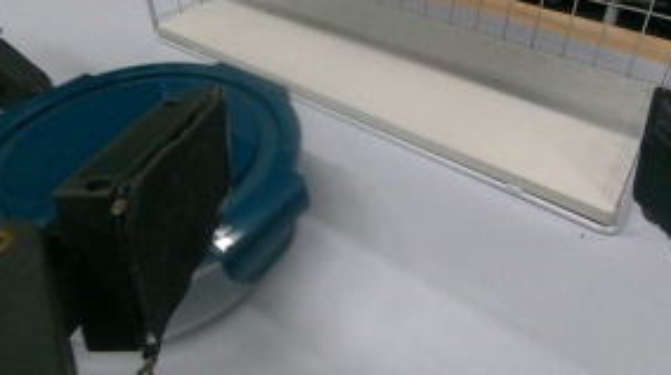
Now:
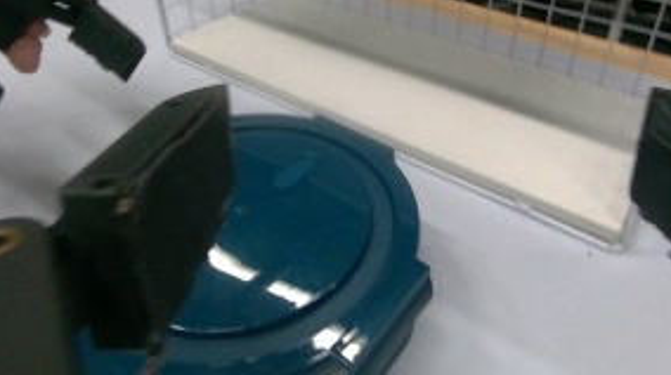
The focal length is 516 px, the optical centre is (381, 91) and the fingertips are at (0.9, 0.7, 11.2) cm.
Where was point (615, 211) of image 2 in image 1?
[608, 193]
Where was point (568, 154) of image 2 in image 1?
[560, 136]
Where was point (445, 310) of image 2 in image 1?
[425, 287]
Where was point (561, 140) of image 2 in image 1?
[552, 121]
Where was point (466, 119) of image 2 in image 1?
[457, 100]
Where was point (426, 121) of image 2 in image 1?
[416, 103]
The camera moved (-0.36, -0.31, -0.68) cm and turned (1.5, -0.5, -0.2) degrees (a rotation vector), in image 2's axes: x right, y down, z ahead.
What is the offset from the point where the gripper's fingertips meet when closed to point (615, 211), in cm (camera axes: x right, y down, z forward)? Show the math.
Match in image 1: (608, 193)
Lens distortion: small
With the camera's turn undone = (608, 193) rotated by (-1.5, 0.5, 0.2) degrees = (614, 208)
Shift in y = 208 - 211 = -3 px, too small to triangulate
Estimated depth ~ 29.7 cm
Right of the camera ~ 13.6 cm
Down from the camera ~ 7.0 cm
Offset = (right, down, depth) - fingertips = (13.6, 7.0, 29.7) - (0.9, 0.7, 11.2) = (12.7, 6.3, 18.5) cm
Between the fingers? no
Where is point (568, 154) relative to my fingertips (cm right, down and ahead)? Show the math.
Match in image 1: (560, 136)
Lens distortion: small
With the camera's turn undone = (560, 136) rotated by (-1.5, 0.5, 0.2) degrees = (565, 150)
Shift in y = 150 - 154 = -4 px, too small to triangulate
Estimated depth ~ 34.0 cm
Right of the camera = (x - centre x) * depth / focal length = (568 - 381) * 34.0 / 516 = 12.3 cm
Down from the camera = (y - centre y) * depth / focal length = (154 - 91) * 34.0 / 516 = 4.2 cm
Offset = (right, down, depth) - fingertips = (12.3, 4.2, 34.0) - (0.9, 0.7, 11.2) = (11.4, 3.5, 22.8) cm
Between the fingers? no
